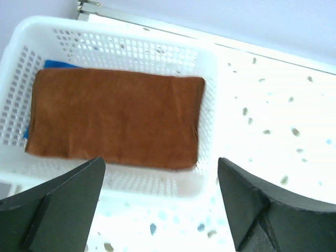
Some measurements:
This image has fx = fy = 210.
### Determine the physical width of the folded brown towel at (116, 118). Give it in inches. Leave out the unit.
6.5

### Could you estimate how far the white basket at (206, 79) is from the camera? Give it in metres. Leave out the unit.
0.350

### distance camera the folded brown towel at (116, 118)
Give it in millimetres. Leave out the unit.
360

